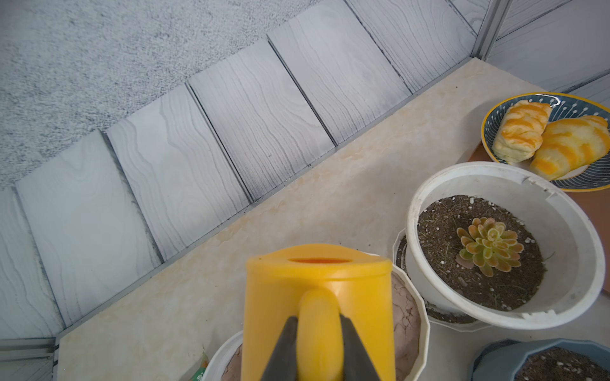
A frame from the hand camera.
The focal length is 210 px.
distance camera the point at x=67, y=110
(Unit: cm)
25.9cm
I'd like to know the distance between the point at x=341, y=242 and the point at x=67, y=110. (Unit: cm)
41.3cm
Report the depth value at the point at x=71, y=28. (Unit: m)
0.216m
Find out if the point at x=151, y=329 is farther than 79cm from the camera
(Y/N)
N
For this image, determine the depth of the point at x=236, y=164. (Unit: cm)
40.3cm
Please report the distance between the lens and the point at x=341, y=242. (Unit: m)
0.391m
